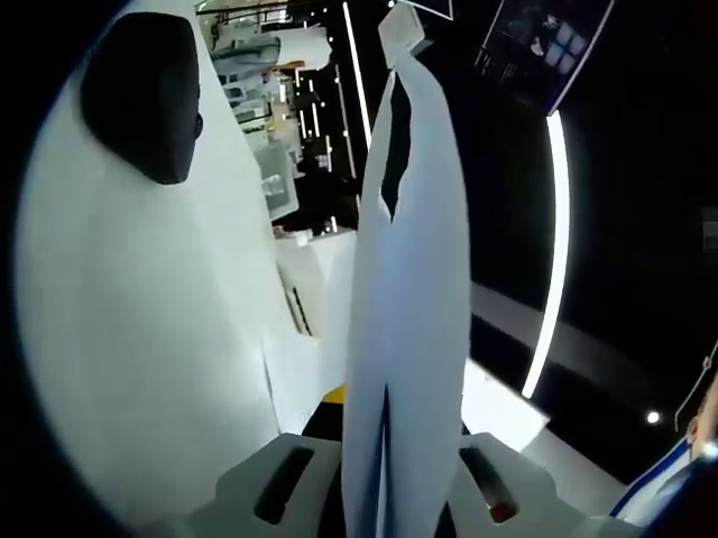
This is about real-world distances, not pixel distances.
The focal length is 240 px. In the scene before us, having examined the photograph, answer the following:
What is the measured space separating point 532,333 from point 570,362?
2.025 feet

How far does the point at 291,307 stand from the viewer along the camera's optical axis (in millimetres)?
770

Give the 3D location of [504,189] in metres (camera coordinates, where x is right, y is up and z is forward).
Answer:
(1.316, 0.839, 2.107)

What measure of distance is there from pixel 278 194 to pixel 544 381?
2.953 metres

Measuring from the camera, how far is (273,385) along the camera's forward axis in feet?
0.696

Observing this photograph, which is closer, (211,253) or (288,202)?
(211,253)

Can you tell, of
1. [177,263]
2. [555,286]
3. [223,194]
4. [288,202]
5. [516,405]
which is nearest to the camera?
[177,263]

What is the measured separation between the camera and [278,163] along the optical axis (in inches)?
38.09

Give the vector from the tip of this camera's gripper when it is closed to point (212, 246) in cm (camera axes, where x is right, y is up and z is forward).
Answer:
(-13.5, 7.1, 3.8)

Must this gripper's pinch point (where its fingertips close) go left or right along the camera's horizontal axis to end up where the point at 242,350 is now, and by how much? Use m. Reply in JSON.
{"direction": "left", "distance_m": 0.110}

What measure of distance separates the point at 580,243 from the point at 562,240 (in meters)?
0.267

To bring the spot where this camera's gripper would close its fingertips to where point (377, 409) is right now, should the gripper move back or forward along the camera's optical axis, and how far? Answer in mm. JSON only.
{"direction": "back", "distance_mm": 74}

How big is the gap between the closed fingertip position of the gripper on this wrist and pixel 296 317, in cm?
73.2

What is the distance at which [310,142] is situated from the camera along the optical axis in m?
2.728

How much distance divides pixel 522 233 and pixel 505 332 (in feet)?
4.158

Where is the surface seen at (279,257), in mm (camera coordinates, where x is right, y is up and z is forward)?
(-367, 51, 838)

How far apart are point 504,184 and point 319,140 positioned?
2.337 m

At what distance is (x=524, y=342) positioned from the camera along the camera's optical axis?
231.2cm

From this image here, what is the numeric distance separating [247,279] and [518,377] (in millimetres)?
3260

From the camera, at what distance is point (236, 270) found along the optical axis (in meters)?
0.223

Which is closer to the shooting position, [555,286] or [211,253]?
[211,253]

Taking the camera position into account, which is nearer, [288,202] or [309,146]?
[288,202]

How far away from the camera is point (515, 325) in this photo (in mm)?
2410

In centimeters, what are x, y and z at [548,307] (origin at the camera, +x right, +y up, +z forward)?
(144.3, -31.2, 161.0)

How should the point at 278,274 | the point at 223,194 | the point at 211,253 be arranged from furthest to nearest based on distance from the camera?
1. the point at 278,274
2. the point at 223,194
3. the point at 211,253

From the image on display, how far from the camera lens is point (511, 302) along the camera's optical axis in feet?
7.940

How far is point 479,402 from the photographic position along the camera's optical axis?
8.043 feet
